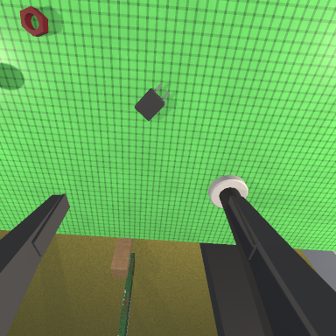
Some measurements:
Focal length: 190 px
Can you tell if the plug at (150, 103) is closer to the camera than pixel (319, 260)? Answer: yes
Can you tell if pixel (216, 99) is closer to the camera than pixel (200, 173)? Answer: yes
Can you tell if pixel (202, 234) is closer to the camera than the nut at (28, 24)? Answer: no
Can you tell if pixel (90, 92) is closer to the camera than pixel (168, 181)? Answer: yes
